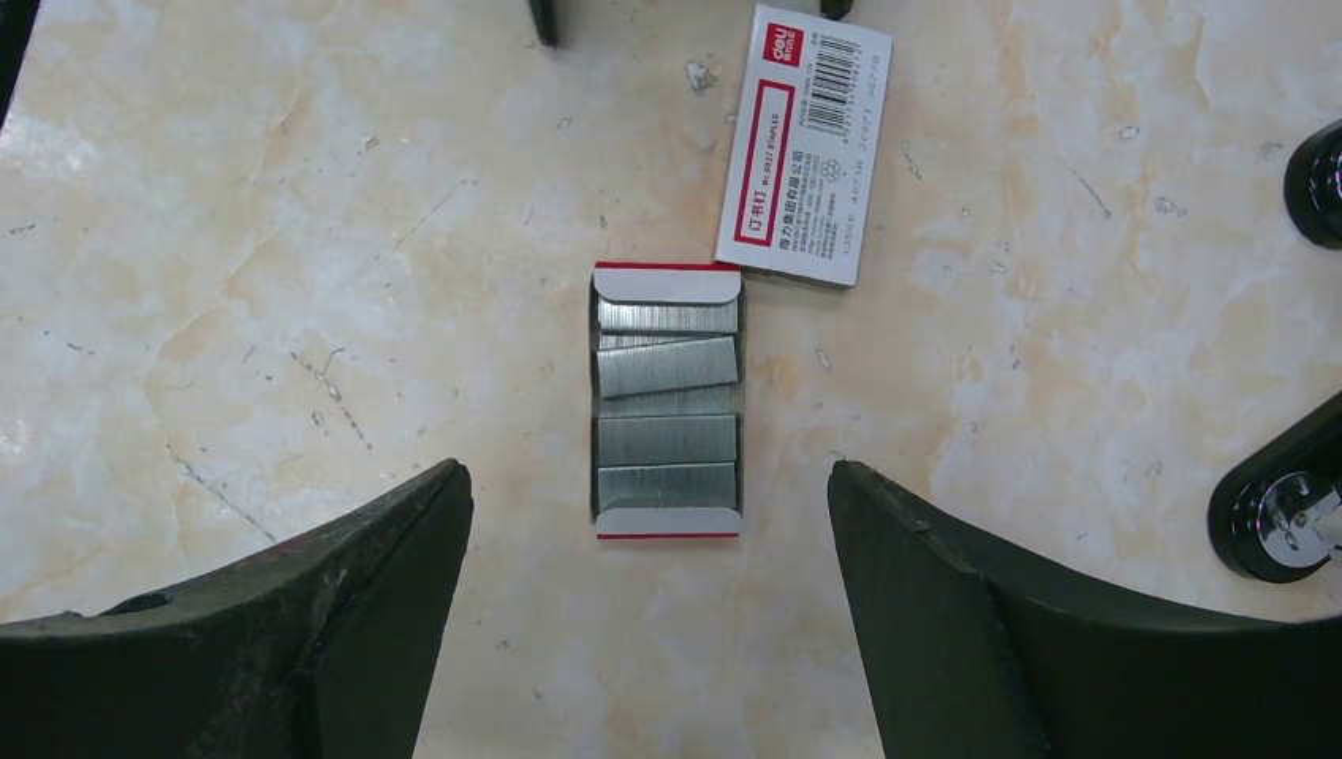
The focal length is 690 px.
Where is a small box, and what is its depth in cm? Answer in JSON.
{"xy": [817, 64], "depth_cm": 17.8}
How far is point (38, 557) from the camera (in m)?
0.173
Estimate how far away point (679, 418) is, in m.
0.179
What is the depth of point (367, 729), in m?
0.097
